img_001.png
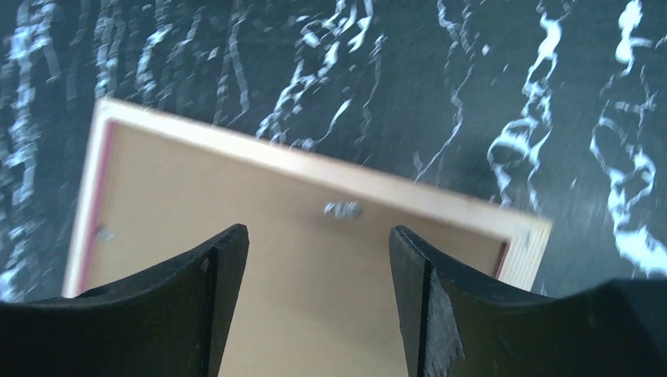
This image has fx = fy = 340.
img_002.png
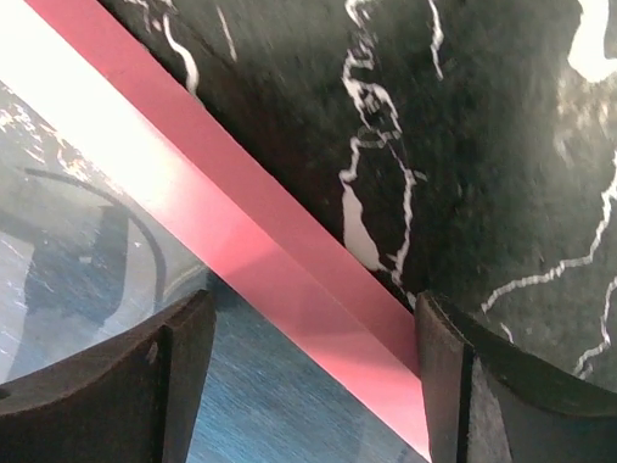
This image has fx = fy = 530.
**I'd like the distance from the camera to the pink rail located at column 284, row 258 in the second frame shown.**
About 13.2 centimetres.

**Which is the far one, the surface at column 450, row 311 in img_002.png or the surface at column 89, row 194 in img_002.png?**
The surface at column 89, row 194 in img_002.png.

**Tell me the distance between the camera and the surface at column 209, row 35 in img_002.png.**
About 12.6 centimetres.

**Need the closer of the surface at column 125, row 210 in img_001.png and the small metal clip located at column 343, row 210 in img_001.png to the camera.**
The small metal clip located at column 343, row 210 in img_001.png.

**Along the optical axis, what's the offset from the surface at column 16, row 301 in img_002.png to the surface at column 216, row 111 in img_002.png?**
About -5.3 centimetres.

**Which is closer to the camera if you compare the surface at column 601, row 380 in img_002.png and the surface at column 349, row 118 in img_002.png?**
The surface at column 349, row 118 in img_002.png.

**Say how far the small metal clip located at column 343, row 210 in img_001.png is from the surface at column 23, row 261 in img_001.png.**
About 36.4 centimetres.

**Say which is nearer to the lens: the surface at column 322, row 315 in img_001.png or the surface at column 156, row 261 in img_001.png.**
The surface at column 322, row 315 in img_001.png.

